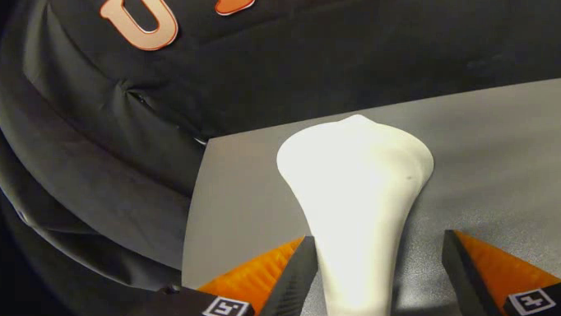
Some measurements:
the surface at (218, 123) depth (centimetres) ... 115.4
the surface at (216, 76) depth (centimetres) ... 90.2
the surface at (325, 58) depth (centimetres) ... 77.3
the surface at (332, 4) depth (centimetres) ... 60.1
the surface at (312, 46) depth (centimetres) ... 73.9
the surface at (462, 80) depth (centimetres) ... 72.7
lens-to-surface at (261, 31) distance (centimetres) ... 71.4
the surface at (312, 46) to the surface at (325, 58) straight line (centimetres) ... 6.5
